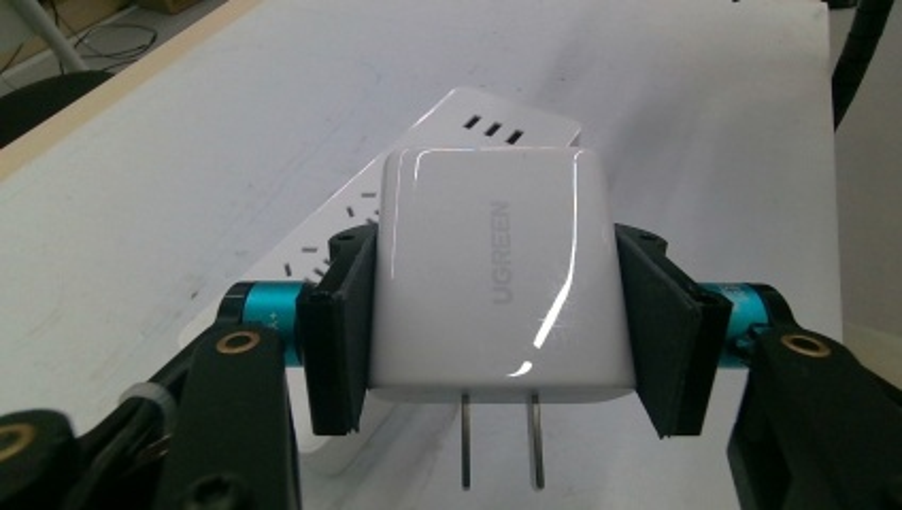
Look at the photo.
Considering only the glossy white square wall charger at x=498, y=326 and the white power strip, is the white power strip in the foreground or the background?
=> the background
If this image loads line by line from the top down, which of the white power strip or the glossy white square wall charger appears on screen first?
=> the white power strip
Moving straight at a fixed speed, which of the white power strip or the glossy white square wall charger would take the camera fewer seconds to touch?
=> the glossy white square wall charger
